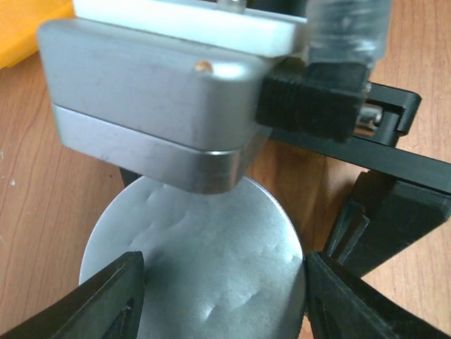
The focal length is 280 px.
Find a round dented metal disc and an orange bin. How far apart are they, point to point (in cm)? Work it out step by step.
Round dented metal disc: pixel (223, 253), depth ~ 9.6 cm
Orange bin: pixel (21, 15), depth ~ 17.4 cm
Offset across the image ~ 18.1 cm
Depth offset = 17.4 - 9.6 = 7.8 cm
Straight-line distance = sqrt(offset across the image**2 + depth offset**2) = sqrt(18.1**2 + 7.8**2) = 19.7 cm
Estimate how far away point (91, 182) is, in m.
0.18
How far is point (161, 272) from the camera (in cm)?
9.8
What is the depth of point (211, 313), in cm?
9.1
